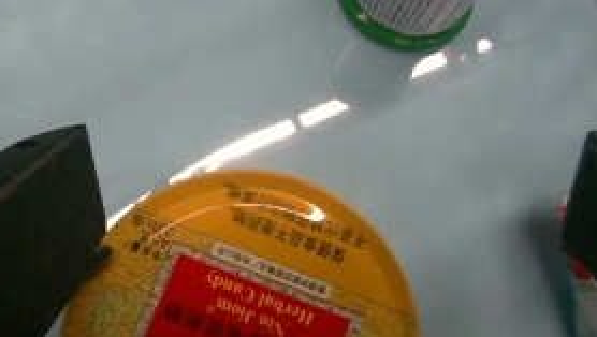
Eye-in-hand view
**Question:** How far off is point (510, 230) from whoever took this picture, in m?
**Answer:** 0.123 m.

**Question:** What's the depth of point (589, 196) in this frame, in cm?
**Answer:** 8.0 cm.

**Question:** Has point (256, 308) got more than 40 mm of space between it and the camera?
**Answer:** Yes.

